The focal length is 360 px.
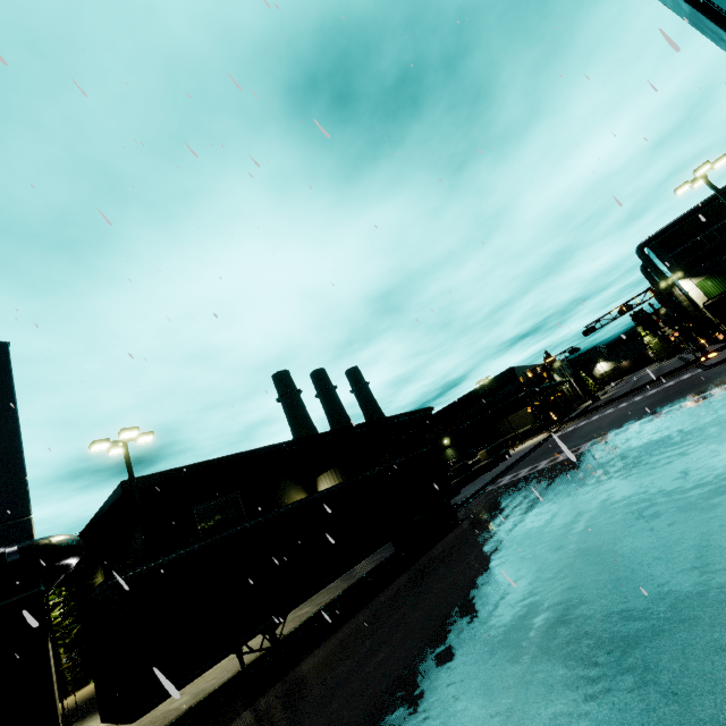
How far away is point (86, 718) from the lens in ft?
52.9

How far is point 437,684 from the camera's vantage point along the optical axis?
5.93 m

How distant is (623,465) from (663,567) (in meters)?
8.99

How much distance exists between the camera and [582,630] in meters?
5.46

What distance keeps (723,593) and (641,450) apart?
11573 mm

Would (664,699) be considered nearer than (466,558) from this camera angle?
Yes

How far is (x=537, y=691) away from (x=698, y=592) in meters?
2.63

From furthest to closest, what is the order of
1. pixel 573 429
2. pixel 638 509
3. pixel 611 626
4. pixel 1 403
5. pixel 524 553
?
pixel 573 429 → pixel 1 403 → pixel 524 553 → pixel 638 509 → pixel 611 626

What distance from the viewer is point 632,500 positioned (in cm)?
963

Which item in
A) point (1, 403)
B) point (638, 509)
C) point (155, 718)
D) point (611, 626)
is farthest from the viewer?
point (1, 403)

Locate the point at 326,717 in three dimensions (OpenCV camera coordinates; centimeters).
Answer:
(-67, 647, 663)

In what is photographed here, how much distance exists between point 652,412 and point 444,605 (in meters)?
21.2

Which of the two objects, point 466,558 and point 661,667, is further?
point 466,558

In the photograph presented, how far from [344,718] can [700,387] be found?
27.7 meters

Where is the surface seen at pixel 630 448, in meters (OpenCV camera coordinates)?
(11.65, 3.73, 15.83)

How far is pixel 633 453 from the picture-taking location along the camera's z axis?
48.3 feet

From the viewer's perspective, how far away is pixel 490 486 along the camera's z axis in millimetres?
26047

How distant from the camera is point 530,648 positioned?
5.66 meters

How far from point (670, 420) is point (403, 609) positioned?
631 inches

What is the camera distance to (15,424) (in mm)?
14102

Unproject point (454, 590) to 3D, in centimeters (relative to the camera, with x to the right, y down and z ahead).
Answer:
(243, 606, 966)

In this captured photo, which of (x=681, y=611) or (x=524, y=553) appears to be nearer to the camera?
(x=681, y=611)

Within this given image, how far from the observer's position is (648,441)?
15.4 meters
